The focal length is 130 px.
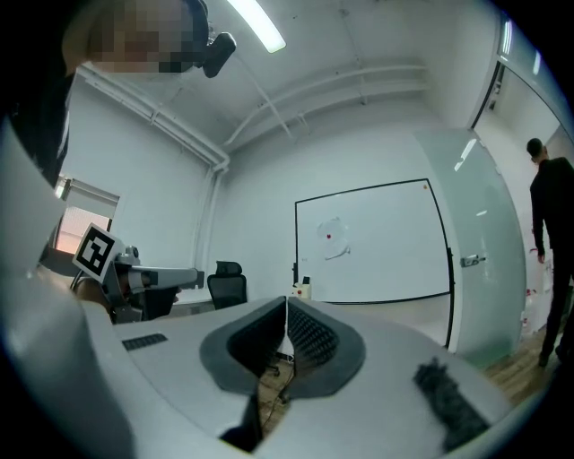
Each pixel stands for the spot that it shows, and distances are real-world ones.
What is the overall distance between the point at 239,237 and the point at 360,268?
1691mm

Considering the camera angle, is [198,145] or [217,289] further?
[198,145]

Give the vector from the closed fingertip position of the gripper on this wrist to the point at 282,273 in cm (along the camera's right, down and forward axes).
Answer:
(-5.5, 47.0, 142.8)

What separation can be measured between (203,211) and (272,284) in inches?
62.86

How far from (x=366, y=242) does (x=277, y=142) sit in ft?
7.449

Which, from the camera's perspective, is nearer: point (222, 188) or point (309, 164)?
point (309, 164)

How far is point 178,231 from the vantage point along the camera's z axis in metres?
1.627

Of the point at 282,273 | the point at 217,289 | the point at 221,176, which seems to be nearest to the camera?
the point at 217,289

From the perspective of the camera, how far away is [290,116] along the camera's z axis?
1.859m

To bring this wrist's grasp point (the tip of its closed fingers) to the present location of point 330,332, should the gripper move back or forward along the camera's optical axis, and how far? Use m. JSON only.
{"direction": "back", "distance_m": 0.042}

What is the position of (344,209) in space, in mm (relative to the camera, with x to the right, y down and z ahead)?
(474, -166, 1078)

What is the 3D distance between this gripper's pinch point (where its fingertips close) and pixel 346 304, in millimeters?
1035

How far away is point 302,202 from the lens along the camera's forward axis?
1.279m

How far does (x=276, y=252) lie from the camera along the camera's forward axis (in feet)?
5.399

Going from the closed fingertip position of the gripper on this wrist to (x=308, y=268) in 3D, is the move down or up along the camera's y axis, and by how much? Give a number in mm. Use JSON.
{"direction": "down", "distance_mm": 275}

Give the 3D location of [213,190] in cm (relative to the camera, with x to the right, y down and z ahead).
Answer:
(-136.1, -70.9, 224.8)

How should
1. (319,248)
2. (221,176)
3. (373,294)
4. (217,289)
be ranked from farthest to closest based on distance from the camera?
(221,176)
(217,289)
(319,248)
(373,294)

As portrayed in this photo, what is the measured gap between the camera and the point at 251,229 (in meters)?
1.923

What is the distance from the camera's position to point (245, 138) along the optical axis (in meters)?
2.283

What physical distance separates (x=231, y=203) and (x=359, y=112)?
2690 millimetres

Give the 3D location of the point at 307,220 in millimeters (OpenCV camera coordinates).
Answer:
(171, -82, 1207)

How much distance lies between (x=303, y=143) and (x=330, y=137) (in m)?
0.433

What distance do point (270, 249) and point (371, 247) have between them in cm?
116.0

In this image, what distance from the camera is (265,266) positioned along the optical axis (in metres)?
1.656

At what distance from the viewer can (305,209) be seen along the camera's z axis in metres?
1.244

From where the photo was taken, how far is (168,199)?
1540mm
